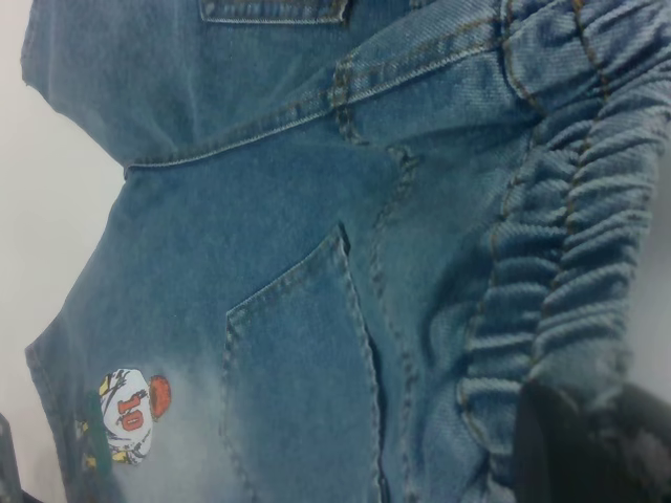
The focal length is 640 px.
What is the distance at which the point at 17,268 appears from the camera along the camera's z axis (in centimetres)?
59.0
